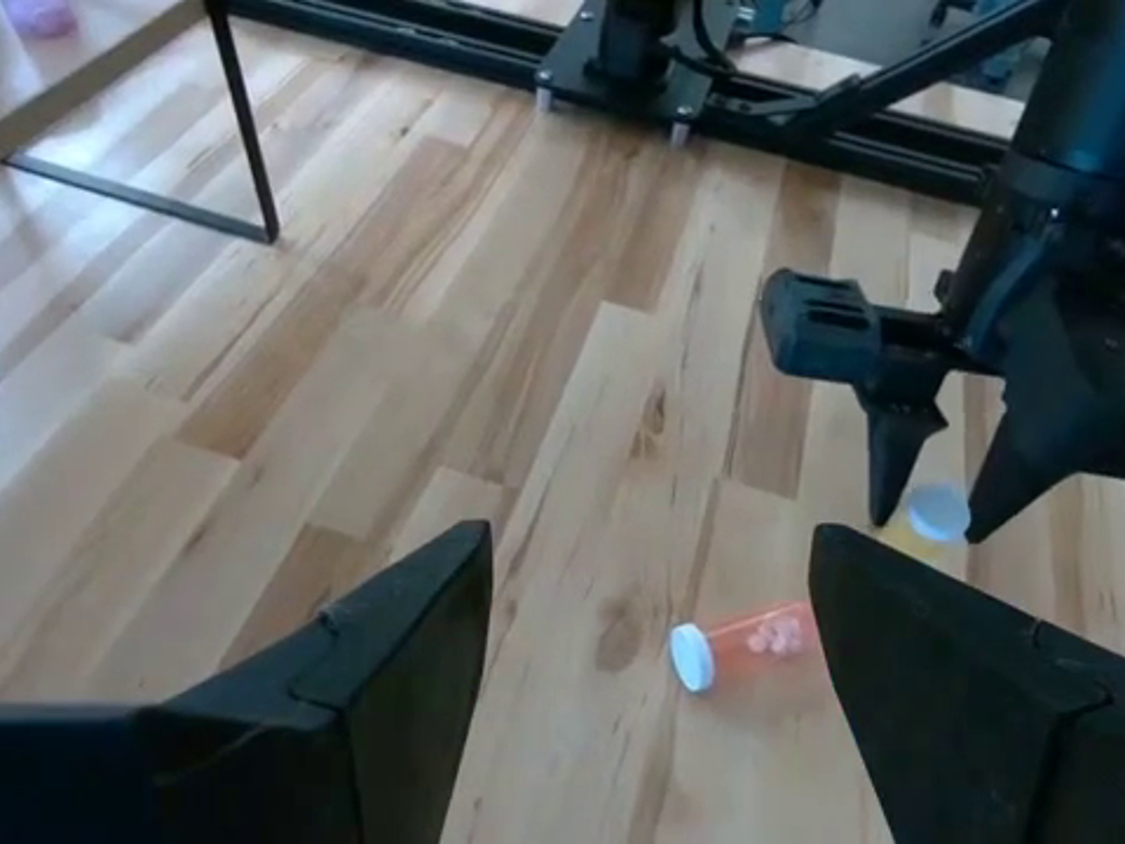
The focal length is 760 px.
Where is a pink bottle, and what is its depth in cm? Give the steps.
Pixel: (725, 648)
Edge pixels: (738, 617), (750, 672)
Apparent size = √((750 - 738)² + (672 - 617)²) = 56 px
Actual size ≈ 2.4 cm
Depth = focal length × actual size / apparent size = 760 × 2.4 / 56 = 32.6 cm
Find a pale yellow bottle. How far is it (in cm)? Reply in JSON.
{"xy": [924, 528], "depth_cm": 31.5}
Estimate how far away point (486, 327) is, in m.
0.437
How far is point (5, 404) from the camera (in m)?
0.370
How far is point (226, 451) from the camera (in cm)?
36.8
